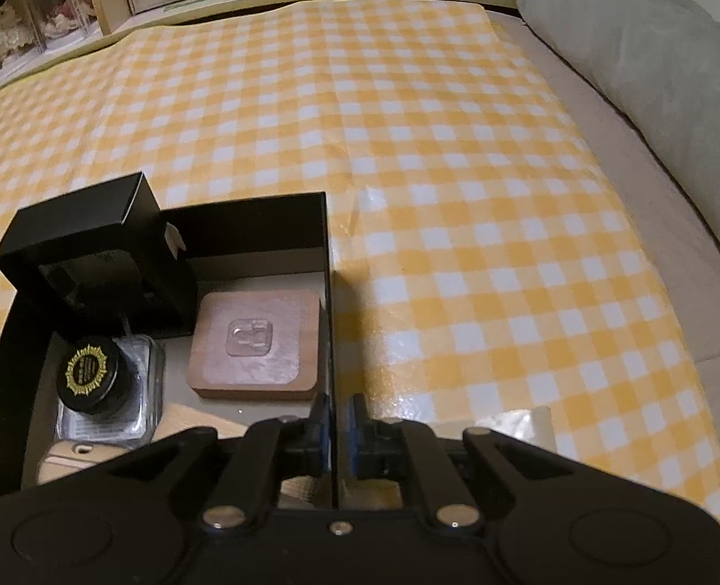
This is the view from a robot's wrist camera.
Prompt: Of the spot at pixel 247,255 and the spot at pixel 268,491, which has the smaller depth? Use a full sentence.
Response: Of the spot at pixel 247,255 and the spot at pixel 268,491, the camera is closer to the spot at pixel 268,491.

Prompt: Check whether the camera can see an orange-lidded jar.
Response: No.

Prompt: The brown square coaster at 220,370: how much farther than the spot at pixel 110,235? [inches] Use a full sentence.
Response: The depth of the brown square coaster at 220,370 exceeds that of the spot at pixel 110,235 by 1.7 inches.

